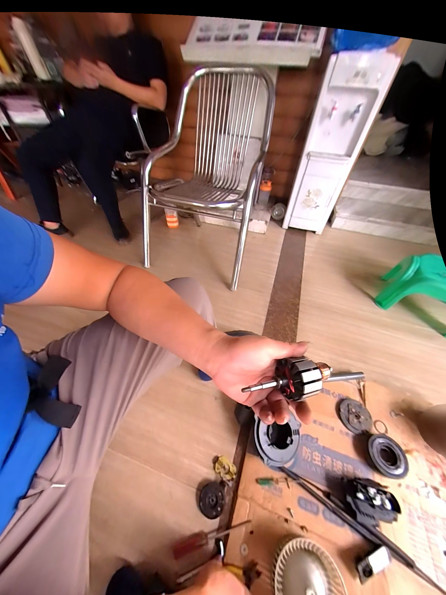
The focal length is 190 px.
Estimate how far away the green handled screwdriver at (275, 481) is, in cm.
54.5
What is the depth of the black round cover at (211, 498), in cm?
53.3
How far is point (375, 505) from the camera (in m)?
0.481
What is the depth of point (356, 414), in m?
0.654
